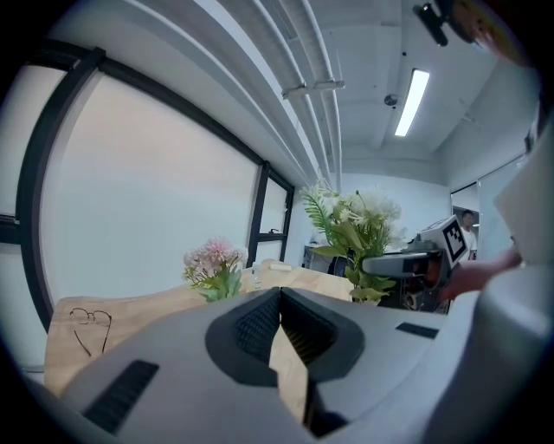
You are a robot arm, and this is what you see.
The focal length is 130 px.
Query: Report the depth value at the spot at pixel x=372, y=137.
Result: 2.213 metres
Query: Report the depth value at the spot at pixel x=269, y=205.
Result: 1.709 metres
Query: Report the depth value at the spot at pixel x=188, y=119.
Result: 0.665 metres
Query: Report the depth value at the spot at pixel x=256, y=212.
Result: 1.414 metres
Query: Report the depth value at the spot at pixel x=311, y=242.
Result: 2.786 metres
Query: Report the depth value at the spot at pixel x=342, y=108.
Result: 1.762 metres
